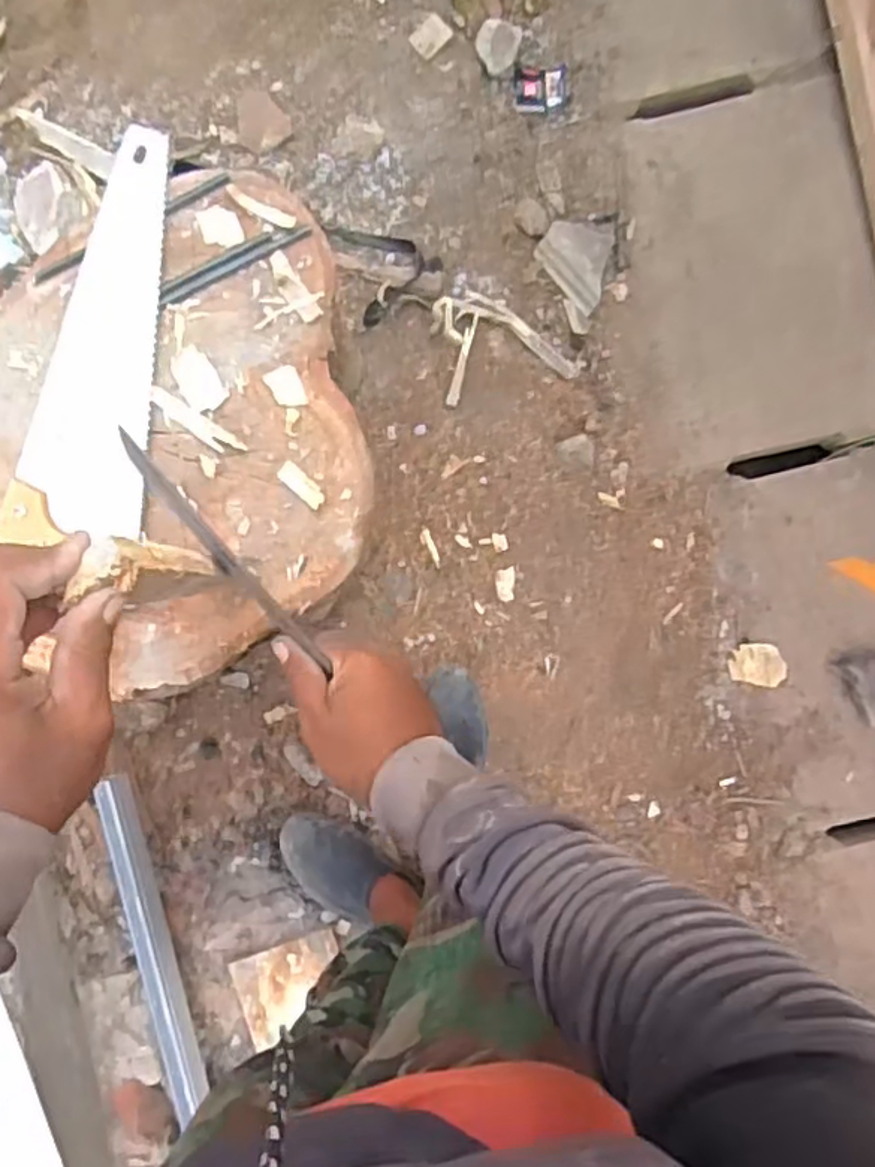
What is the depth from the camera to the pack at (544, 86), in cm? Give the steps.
Opposite edges: (512, 89), (569, 89)
Real size parallel to the image plane ≈ 9.3 cm
Apparent size = 569 - 512 = 57 px
Focal length ≈ 850 px
Depth = focal length * real size / apparent size = 850 * 9.3 / 57 = 138.7 cm
